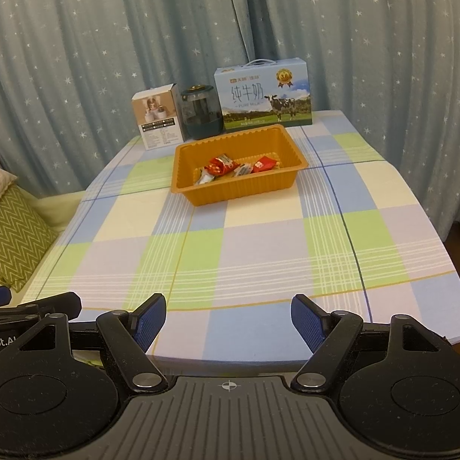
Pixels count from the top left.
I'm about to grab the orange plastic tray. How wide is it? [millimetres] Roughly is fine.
Approximately 271 mm.

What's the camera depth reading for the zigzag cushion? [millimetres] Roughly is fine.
Approximately 976 mm.

